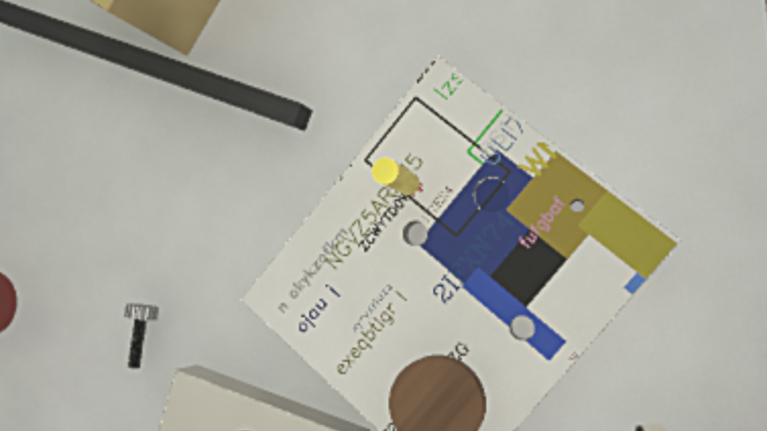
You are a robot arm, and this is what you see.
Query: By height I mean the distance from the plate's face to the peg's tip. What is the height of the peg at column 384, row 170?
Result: 4.1cm
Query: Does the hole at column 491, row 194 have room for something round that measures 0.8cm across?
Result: yes
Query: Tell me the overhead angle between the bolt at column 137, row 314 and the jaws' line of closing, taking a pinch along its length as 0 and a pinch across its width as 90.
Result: 80°
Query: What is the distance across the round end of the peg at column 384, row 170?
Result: 0.9cm
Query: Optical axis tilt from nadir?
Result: 14°
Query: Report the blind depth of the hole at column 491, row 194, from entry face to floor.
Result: 0.4cm
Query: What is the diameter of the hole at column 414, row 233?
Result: 1.0cm
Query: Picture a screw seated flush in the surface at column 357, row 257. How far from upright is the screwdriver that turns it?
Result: 0°
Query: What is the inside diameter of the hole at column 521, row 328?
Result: 0.9cm
